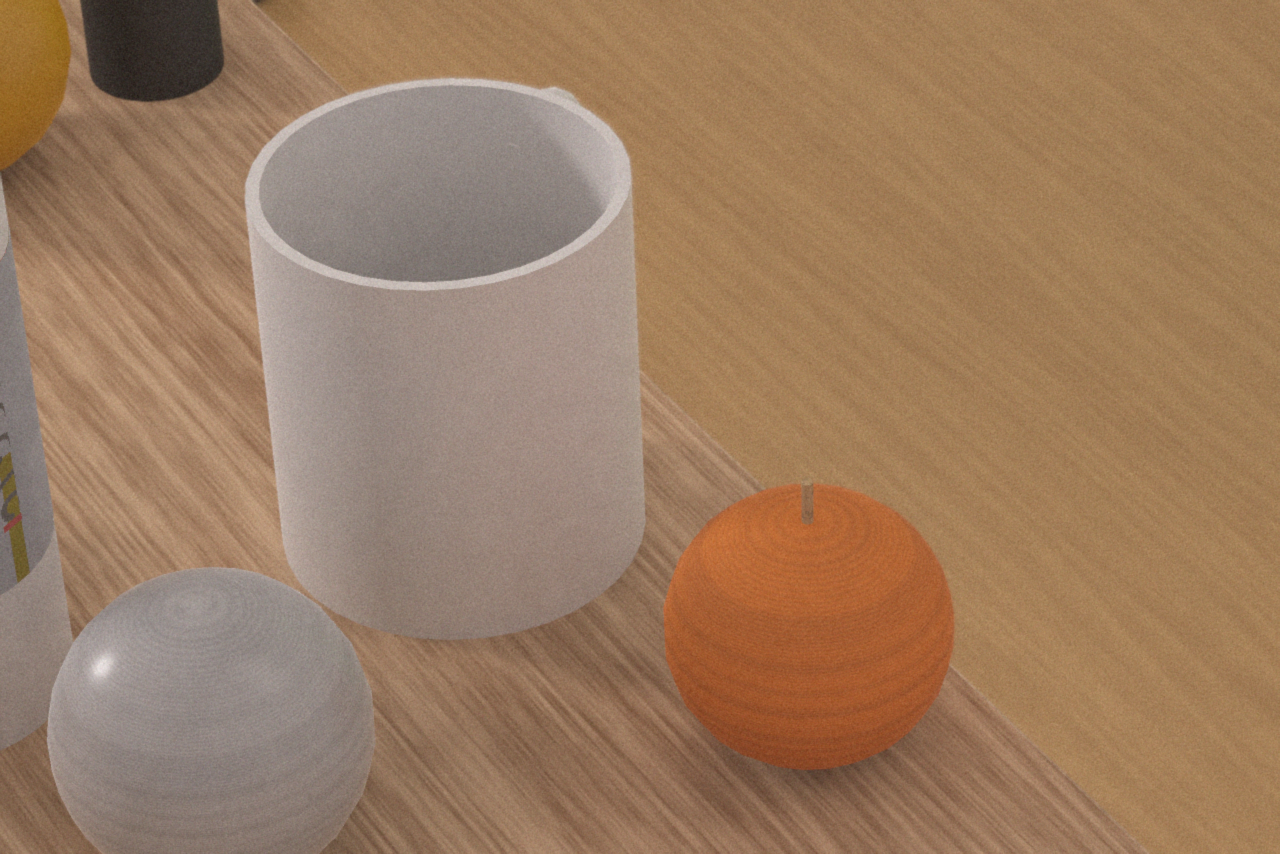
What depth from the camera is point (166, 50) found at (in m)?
1.053

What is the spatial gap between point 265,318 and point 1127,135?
1458 millimetres

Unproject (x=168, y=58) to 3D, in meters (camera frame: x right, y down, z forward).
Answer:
(-0.127, -0.099, 1.054)

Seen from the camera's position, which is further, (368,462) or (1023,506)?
(1023,506)

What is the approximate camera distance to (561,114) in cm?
87.6

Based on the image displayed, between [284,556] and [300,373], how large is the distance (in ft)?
0.223

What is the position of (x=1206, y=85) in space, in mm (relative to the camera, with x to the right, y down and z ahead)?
(332, -200, 2299)

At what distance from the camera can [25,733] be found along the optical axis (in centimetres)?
85.3

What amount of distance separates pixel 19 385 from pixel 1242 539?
122.3 cm

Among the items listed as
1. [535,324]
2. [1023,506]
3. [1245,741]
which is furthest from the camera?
[1023,506]

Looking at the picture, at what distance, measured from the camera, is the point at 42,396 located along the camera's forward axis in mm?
954

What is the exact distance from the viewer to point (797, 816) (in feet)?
2.706

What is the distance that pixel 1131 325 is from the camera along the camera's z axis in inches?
82.99

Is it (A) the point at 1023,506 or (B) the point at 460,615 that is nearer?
(B) the point at 460,615

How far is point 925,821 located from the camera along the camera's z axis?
82.2 centimetres

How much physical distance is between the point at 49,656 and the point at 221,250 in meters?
0.180

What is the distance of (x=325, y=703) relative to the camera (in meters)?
0.781
